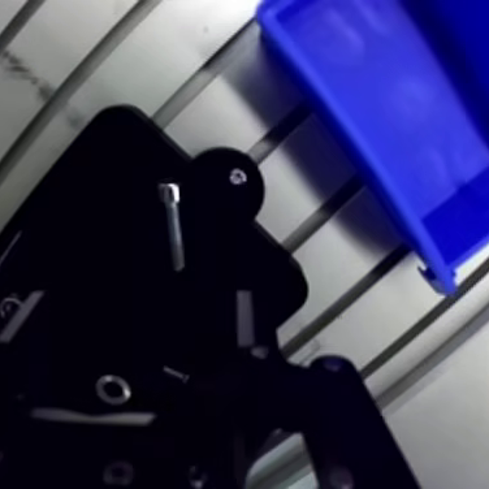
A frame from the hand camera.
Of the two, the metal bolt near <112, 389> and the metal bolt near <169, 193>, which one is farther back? The metal bolt near <112, 389>
